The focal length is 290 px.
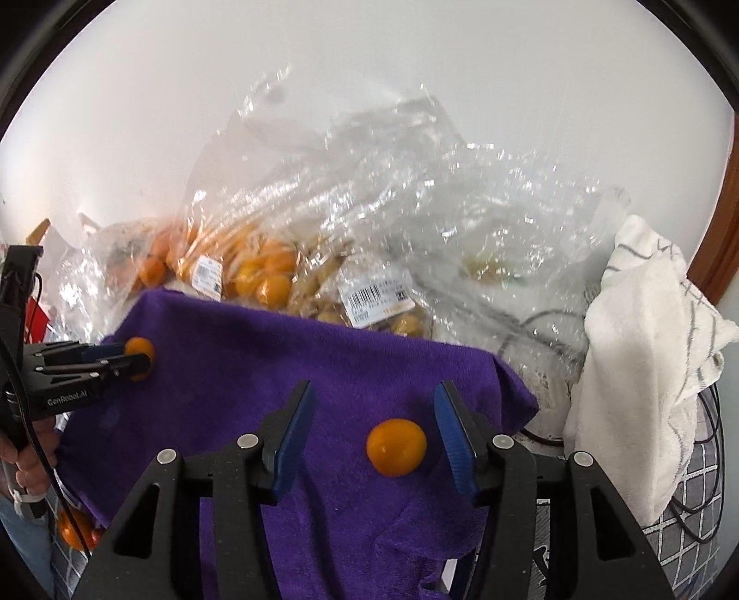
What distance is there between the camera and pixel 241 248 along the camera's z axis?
0.26 meters

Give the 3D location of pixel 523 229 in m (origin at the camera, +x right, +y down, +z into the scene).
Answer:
(0.124, -0.070, 0.206)

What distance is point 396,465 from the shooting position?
139 millimetres

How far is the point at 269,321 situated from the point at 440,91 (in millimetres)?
245

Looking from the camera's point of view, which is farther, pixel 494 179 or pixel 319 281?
pixel 319 281

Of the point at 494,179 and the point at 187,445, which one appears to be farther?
the point at 494,179

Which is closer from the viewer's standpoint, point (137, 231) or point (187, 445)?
point (187, 445)

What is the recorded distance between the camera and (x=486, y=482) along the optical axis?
6.6cm

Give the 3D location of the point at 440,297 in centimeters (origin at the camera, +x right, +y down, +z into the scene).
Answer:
(4.9, -1.2, 20.7)

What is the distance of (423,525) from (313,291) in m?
0.18

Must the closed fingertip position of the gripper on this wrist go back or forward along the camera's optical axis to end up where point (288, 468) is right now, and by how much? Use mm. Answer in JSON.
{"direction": "back", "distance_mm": 59}

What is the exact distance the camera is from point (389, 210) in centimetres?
22.5

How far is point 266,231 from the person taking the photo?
0.27 meters

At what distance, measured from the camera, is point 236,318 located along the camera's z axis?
0.20 m

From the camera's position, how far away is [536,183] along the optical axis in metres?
0.16

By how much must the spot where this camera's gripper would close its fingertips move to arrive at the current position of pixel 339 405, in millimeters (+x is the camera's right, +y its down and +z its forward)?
(-25, 25, 54)

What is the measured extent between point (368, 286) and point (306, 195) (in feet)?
0.38

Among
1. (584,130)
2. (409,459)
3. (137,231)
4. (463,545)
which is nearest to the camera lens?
(463,545)

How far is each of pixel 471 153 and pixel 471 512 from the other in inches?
9.36

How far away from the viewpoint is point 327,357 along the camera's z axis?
19.4cm

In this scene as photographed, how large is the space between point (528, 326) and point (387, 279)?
12.7 centimetres

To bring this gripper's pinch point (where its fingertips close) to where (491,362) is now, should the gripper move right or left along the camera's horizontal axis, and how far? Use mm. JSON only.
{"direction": "right", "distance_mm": 72}

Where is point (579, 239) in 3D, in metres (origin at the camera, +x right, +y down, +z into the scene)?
(0.170, -0.061, 0.186)

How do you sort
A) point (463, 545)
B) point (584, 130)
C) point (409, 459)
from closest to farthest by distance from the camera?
point (463, 545) < point (409, 459) < point (584, 130)

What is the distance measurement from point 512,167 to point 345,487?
0.786 ft

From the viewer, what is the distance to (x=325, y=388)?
19.1 cm

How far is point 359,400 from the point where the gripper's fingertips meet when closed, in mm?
60
